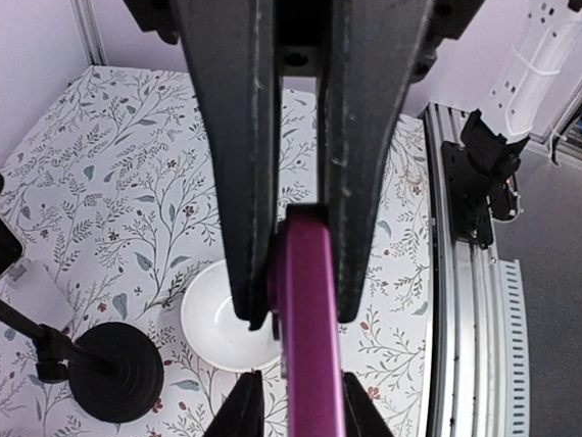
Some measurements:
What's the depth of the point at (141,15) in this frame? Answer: 8.5 centimetres
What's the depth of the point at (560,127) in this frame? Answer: 55.6 centimetres
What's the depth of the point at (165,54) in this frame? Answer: 63.8 centimetres
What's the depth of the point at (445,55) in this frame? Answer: 54.0 centimetres
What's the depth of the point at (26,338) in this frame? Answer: 32.2 centimetres
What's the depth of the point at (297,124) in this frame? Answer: 55.2 centimetres
